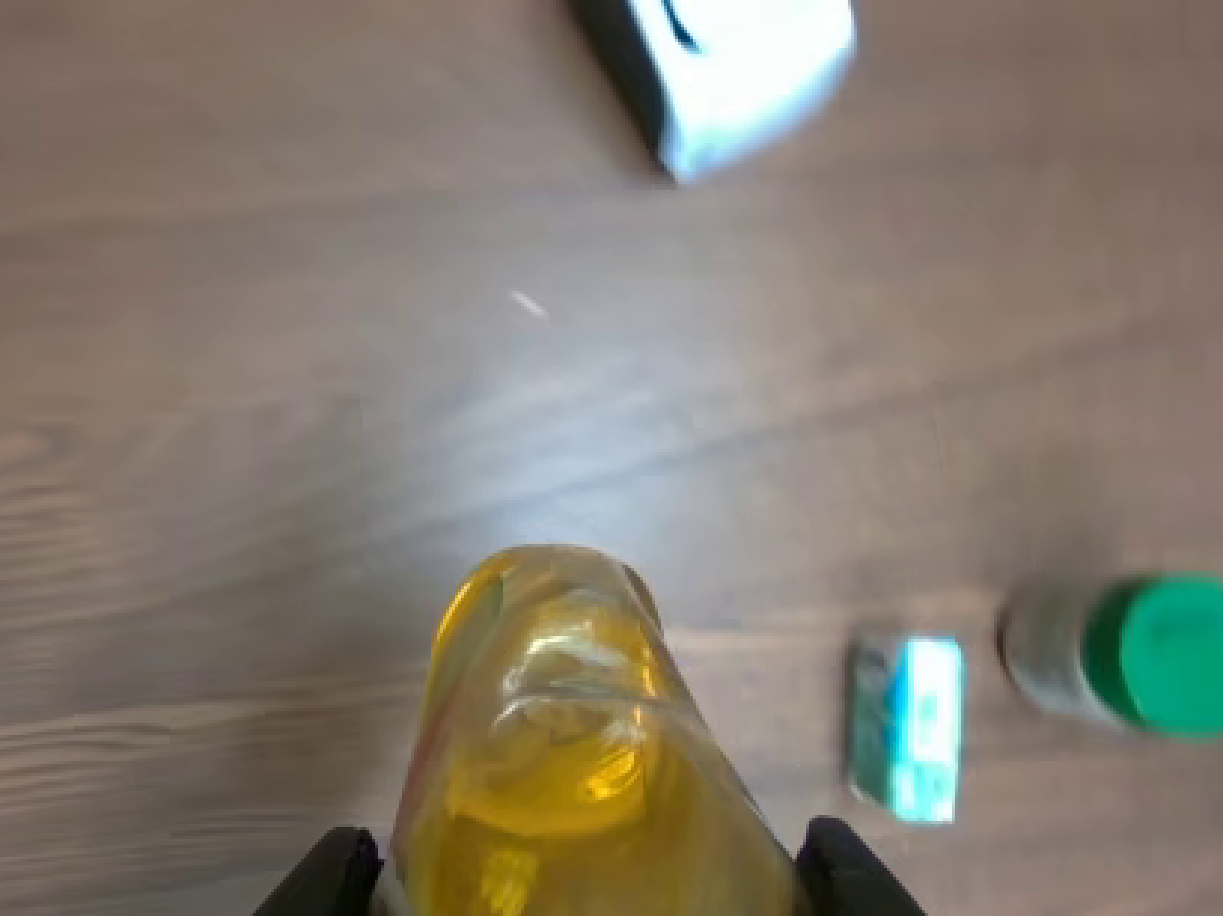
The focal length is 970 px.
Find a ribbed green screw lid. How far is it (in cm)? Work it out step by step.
Location: (1176, 655)
Opposite edges: (1176, 575), (1176, 733)
Apparent span = 733 - 575 = 158 px
Actual span ≈ 6.3 cm
Depth = focal length × actual span / apparent span = 970 × 6.3 / 158 = 38.7 cm
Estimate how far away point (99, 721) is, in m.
0.410
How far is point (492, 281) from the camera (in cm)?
44.0
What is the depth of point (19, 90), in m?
0.417
